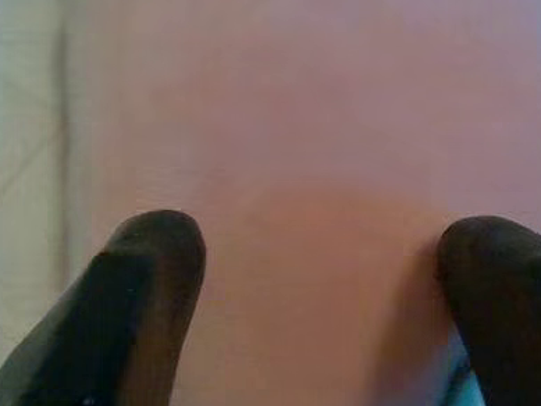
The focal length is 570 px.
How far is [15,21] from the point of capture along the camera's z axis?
0.253m

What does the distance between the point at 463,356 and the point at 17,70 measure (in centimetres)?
21.7

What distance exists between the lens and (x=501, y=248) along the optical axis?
0.086 m

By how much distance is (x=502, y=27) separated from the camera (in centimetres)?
13.6

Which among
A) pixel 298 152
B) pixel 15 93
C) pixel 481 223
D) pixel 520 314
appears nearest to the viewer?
pixel 520 314

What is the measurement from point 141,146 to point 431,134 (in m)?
0.069

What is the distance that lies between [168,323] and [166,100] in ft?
0.248

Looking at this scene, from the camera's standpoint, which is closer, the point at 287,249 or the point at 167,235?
the point at 167,235

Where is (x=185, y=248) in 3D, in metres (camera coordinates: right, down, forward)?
(-0.014, 0.007, 0.091)

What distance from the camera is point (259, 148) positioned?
121 mm

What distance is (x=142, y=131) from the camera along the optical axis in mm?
140

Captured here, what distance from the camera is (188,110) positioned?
134 mm

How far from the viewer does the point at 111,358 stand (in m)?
0.061

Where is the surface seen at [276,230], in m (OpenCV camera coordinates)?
(0.001, 0.005, 0.111)

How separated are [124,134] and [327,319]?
74 millimetres

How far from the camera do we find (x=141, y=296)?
0.069 metres

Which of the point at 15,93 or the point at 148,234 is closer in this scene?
the point at 148,234

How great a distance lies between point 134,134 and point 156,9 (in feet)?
0.123

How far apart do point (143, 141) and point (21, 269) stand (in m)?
0.091

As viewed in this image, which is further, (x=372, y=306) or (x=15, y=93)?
(x=15, y=93)

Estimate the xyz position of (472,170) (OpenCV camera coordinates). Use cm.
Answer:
(4.3, -0.7, 11.8)

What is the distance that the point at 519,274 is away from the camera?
7.7 cm

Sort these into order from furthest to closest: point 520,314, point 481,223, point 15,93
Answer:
point 15,93 → point 481,223 → point 520,314
